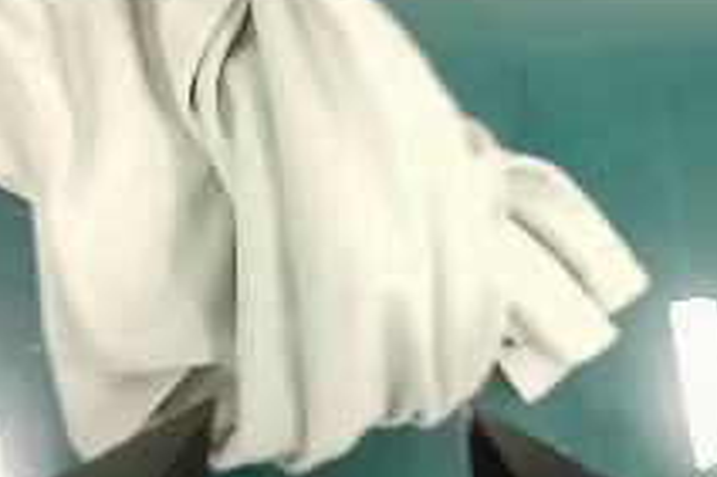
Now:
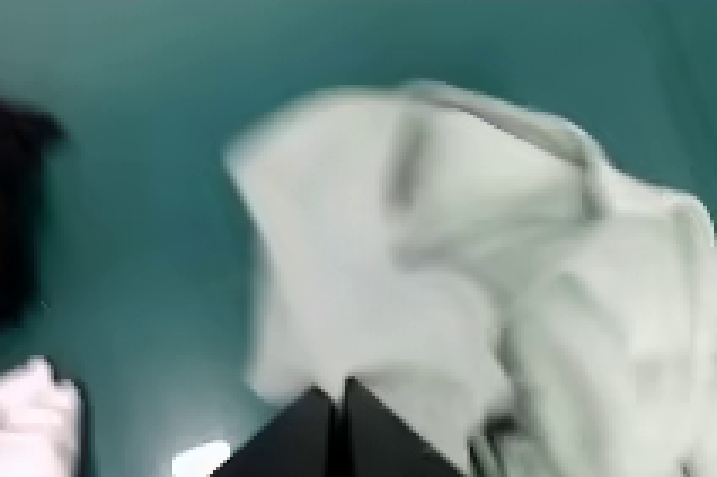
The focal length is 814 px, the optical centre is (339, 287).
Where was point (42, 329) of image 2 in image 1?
out of view
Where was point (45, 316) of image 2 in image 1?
out of view
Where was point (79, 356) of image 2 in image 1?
out of view
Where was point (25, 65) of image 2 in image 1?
out of view
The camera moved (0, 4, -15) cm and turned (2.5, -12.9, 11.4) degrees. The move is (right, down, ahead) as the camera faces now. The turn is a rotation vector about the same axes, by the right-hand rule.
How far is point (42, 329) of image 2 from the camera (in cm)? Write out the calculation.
In image 1: out of view, so can't triangulate
Depth ≈ 46.6 cm
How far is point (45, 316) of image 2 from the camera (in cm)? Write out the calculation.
In image 1: out of view, so can't triangulate
Depth ≈ 46.9 cm
